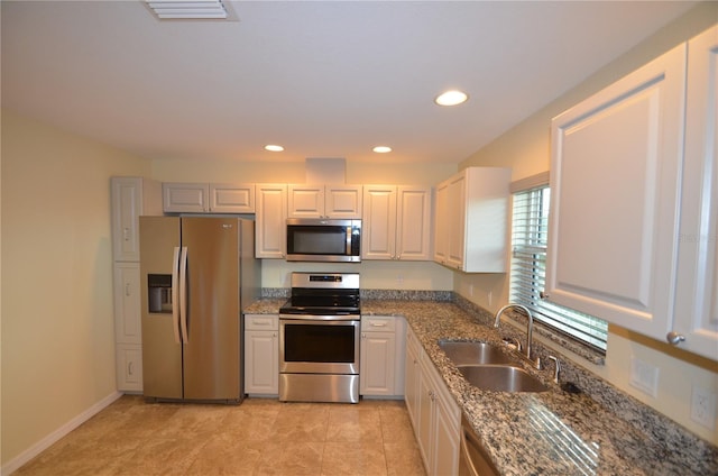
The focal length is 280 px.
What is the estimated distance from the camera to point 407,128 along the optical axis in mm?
2096

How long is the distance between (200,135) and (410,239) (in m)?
2.16

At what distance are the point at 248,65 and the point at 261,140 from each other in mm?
1149

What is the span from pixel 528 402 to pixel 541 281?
2.70 ft

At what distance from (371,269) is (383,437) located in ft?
5.19

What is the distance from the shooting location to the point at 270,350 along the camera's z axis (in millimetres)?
2734

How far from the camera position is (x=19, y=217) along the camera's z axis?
193 cm

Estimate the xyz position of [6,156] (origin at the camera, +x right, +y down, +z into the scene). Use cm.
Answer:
(-235, -54, 186)

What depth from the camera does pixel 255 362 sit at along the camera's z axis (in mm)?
2736

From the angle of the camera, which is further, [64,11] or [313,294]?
[313,294]

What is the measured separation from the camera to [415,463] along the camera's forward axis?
2.01 metres

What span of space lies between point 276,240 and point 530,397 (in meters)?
2.48

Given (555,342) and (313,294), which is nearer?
(555,342)

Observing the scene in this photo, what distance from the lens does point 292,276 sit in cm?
315

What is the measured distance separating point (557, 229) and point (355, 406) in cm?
244

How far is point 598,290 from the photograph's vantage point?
0.87 meters

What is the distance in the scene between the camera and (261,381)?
9.00 ft

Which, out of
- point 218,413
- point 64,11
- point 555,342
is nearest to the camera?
point 64,11

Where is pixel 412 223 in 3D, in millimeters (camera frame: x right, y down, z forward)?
(569, -150, 2980)

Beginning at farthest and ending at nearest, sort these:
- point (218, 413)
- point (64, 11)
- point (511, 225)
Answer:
1. point (218, 413)
2. point (511, 225)
3. point (64, 11)

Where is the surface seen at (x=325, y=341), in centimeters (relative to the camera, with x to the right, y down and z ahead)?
(-32, 100, 269)

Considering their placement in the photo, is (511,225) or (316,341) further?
(316,341)

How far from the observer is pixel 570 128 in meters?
1.00
